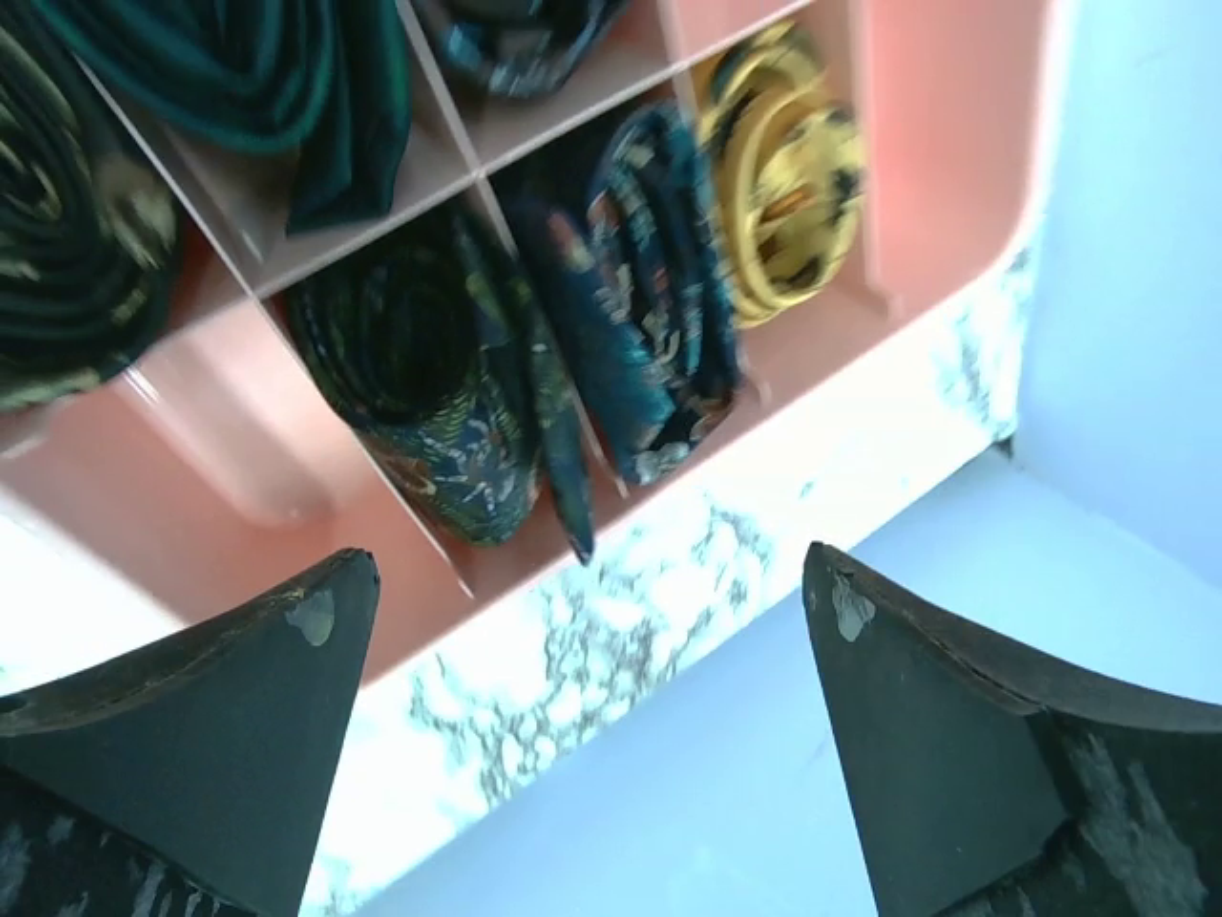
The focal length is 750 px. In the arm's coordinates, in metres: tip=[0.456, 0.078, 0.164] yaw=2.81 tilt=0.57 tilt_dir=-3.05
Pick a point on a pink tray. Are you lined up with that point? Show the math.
Pink tray: pixel (205, 472)
Where the gripper would land: (481, 430)
Error right in the picture ≈ -0.067 m
Error up in the picture ≈ -0.044 m
Picture right, in the arm's axes = (cos(yaw), sin(yaw)) = (cos(2.81), sin(2.81)) = (-0.946, 0.326)
Picture up, in the arm's axes = (-sin(yaw), cos(yaw)) = (-0.326, -0.946)
Move = error right × picture right + error up × picture up = -0.067 × (-0.946, 0.326) + (-0.044) × (-0.326, -0.946) = (0.078, 0.020) m
Target = tip + move = (0.456, 0.078) + (0.078, 0.020) = (0.534, 0.098) m
Distance to move = √(0.078² + 0.020²) = 0.081 m
Lined up (within 0.02 m)? 0.081 ≥ 0.02, so no
